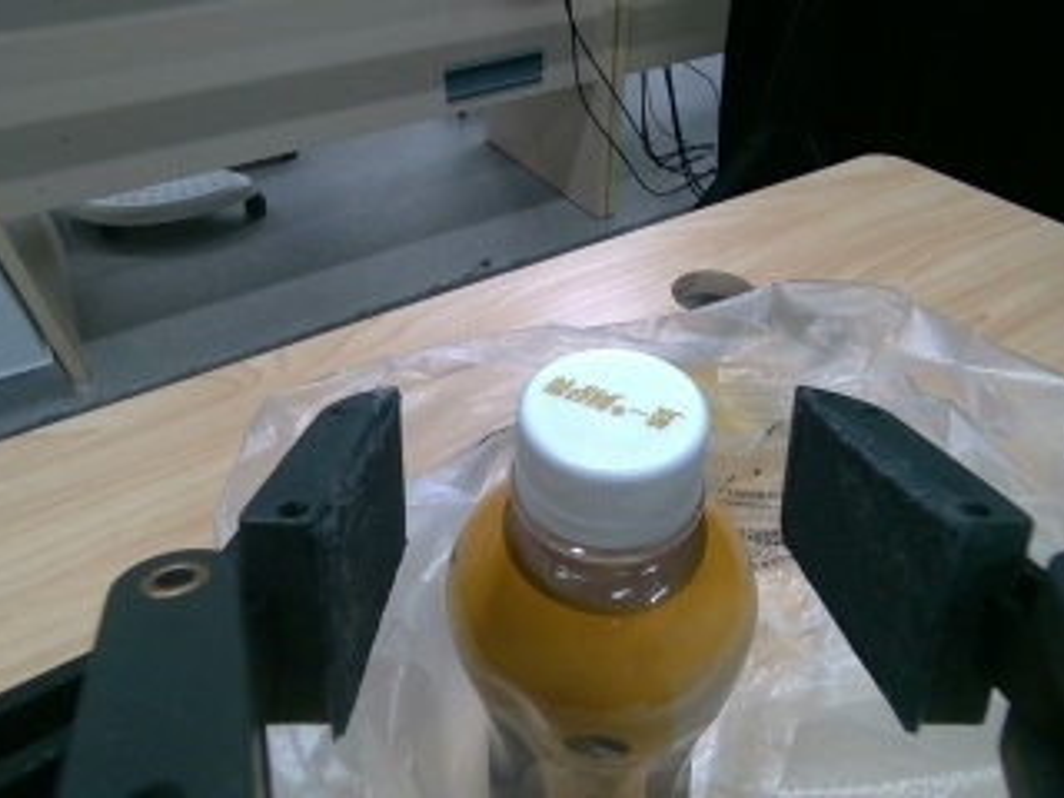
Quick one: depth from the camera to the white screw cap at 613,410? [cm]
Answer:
11.1 centimetres
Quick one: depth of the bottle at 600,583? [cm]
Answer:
11.5 centimetres
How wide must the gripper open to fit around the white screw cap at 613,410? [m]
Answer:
0.028 metres
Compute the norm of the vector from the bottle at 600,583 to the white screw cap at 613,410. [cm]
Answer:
2.8 centimetres
